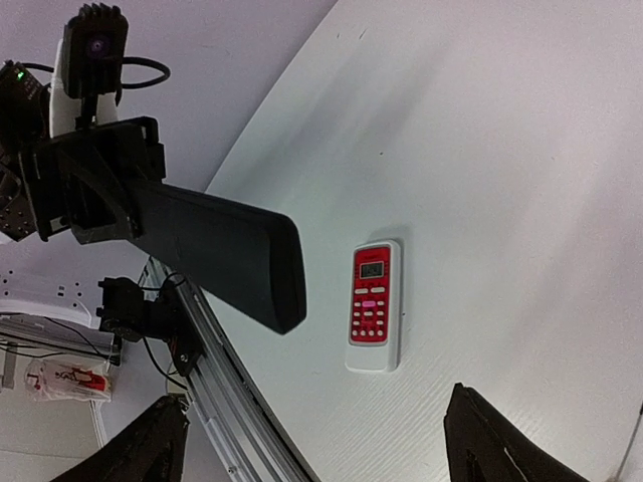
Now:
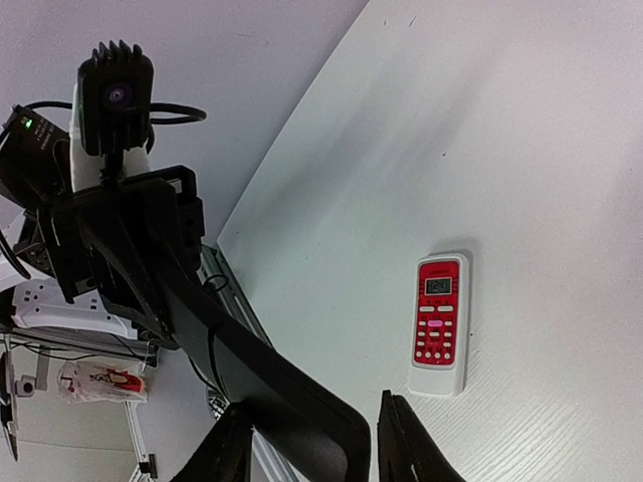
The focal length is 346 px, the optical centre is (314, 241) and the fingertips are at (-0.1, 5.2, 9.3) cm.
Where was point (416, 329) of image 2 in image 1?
[352, 310]
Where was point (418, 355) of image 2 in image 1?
[354, 334]
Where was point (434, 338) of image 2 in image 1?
[368, 318]
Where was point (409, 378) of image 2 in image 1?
[347, 356]
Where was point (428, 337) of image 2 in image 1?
[363, 317]
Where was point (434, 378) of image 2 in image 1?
[369, 354]
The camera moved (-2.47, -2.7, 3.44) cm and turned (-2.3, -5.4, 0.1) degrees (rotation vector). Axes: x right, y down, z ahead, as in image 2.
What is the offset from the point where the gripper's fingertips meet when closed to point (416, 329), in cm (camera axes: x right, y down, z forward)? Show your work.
Match in image 1: (352, 310)
Lens distortion: too large to triangulate
Depth: about 31.1 cm
Right of the camera: about 9.7 cm
Down from the camera: about 8.4 cm
Offset = (right, down, depth) - fingertips = (9.7, 8.4, 31.1) - (-0.1, 5.2, 9.3) = (9.8, 3.2, 21.8) cm
Would the fingertips close on that exact spot? no
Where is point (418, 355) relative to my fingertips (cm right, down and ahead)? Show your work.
Match in image 1: (354, 334)
Lens distortion: too large to triangulate
Depth: about 29.9 cm
Right of the camera: about 9.6 cm
Down from the camera: about 10.6 cm
Offset = (right, down, depth) - fingertips = (9.6, 10.6, 29.9) - (-0.1, 5.2, 9.3) = (9.7, 5.4, 20.6) cm
Would the fingertips close on that exact spot? no
